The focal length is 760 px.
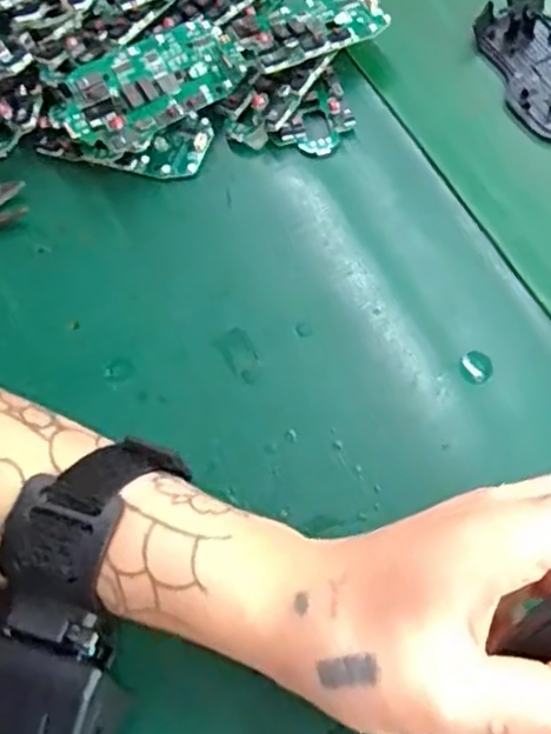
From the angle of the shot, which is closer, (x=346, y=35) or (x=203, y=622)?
(x=203, y=622)

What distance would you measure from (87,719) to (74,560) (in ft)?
0.156

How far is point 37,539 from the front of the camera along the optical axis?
27.9 centimetres

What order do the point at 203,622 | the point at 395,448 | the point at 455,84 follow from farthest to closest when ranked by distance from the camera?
1. the point at 455,84
2. the point at 395,448
3. the point at 203,622

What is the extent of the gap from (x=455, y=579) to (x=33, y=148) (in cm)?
30.9

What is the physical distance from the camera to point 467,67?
1.358 ft

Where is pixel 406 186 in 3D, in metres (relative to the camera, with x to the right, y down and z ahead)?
(0.069, -0.096, 0.386)

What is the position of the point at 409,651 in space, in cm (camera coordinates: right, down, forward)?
(4.0, 7.9, 23.6)

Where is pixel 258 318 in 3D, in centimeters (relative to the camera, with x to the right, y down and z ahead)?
(-0.7, -2.5, 37.0)

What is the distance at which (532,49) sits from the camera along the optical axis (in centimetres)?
40.7

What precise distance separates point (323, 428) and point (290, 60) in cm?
19.2

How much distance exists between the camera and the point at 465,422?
0.334 meters

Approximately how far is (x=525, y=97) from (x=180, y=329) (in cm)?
23.0

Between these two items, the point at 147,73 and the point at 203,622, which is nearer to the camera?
the point at 203,622

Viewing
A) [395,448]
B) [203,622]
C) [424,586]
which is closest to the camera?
[424,586]

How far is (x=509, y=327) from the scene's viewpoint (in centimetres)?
34.8

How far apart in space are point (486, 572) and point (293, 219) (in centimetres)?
20.8

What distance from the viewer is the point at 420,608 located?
0.771 feet

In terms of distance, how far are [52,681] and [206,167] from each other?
236mm

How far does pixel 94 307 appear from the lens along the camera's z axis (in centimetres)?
38.3

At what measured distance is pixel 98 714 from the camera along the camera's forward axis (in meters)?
0.284

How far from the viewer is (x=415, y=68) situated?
16.78 inches

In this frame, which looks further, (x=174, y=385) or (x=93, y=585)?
(x=174, y=385)
